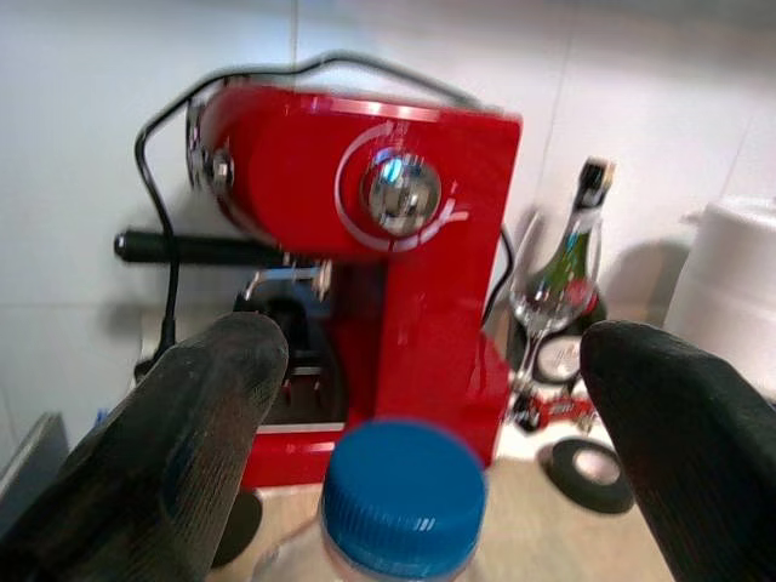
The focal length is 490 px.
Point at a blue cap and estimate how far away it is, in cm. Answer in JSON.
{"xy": [403, 495], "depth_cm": 9.5}
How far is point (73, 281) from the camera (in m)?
0.484
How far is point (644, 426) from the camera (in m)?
0.080
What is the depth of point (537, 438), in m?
0.458
